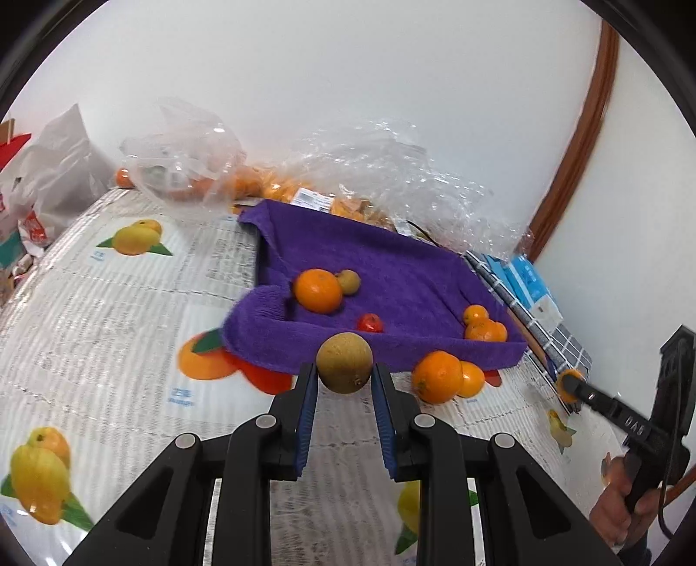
Would you say the spot at pixel (258, 193) lies more than 200 millimetres from where the camera is?
Yep.
How far is the spot at pixel (405, 246) from where the picture was taken? [millimetres] Digits only.
390
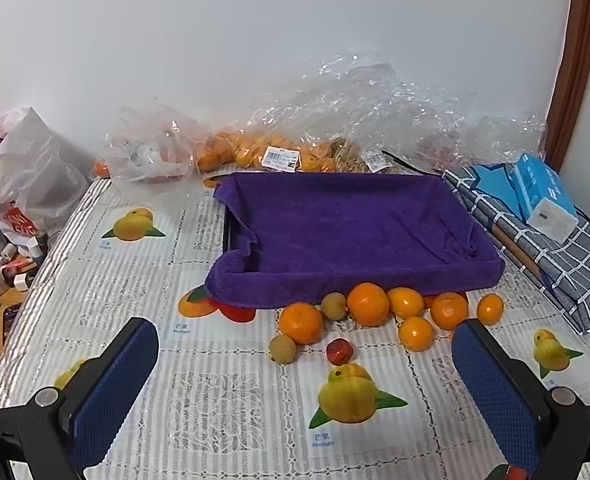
Would you say the spot at pixel (383, 16) lies more than 1000 millimetres from where the camera is?
Nope.
How far is the spot at pixel (472, 43) from where the picture was taken? [millimetres] Digits only.
557
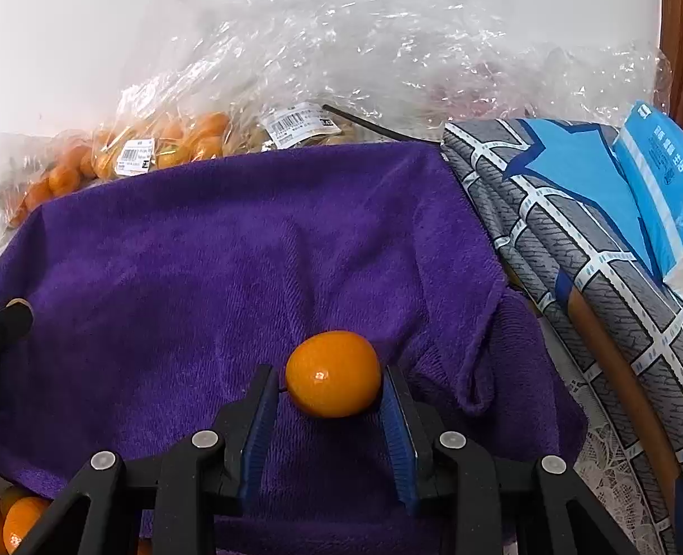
Would you say the spot at pixel (84, 409) lies more than 51 millimetres from where the camera is?
Yep.
How far is the spot at pixel (264, 353) from where the picture was taken? [millimetres] Digits only.
147
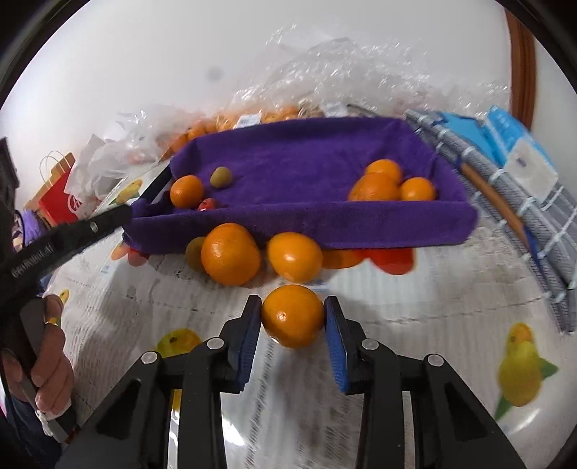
Would you say the spot at pixel (205, 154) lies more than 600 millimetres from where the camera is?
Nope.
How far is the spot at pixel (475, 283) from where the picture was taken? [millimetres] Digits only.
124
